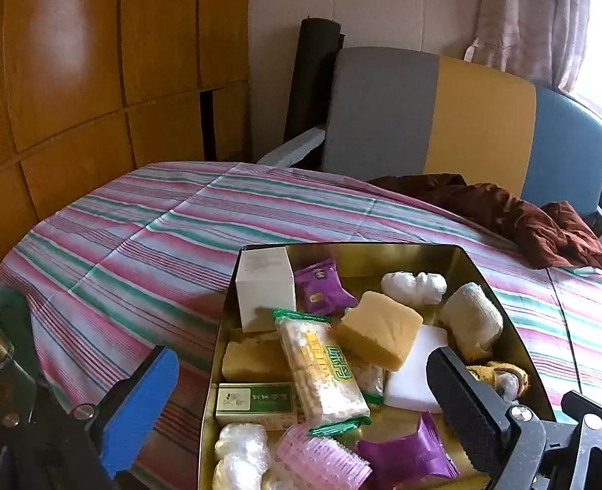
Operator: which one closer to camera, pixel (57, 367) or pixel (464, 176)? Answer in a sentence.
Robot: Pixel (57, 367) is in front.
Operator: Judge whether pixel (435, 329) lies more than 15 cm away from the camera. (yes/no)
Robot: Yes
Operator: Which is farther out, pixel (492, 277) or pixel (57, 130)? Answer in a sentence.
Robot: Pixel (57, 130) is further away.
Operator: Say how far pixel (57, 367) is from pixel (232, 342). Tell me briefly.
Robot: Looks like 22.0 cm.
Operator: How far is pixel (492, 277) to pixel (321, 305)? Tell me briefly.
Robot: Looks like 26.5 cm.
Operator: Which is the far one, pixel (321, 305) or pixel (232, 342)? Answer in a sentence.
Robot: Pixel (321, 305) is more distant.
